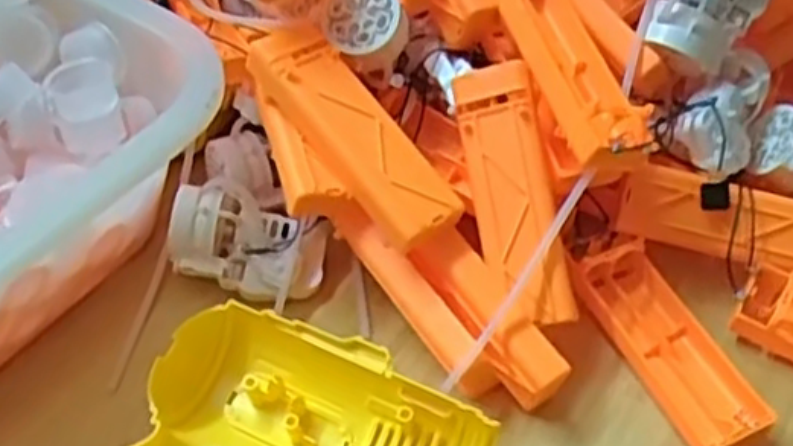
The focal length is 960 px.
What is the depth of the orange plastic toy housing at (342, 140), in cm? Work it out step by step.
Endpoints: (260, 39), (426, 235)
Actual size ≈ 10.6 cm
Size in the image = √((426 − 260)² + (235 − 39)²) = 257 px
Depth = focal length × actual size ÷ size in the image = 960 × 10.6 ÷ 257 = 39.6 cm
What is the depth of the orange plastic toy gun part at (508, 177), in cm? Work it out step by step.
Endpoints: (490, 65), (542, 325)
Actual size ≈ 10.8 cm
Size in the image = √((542 − 490)² + (325 − 65)²) = 265 px
Depth = focal length × actual size ÷ size in the image = 960 × 10.8 ÷ 265 = 39.1 cm
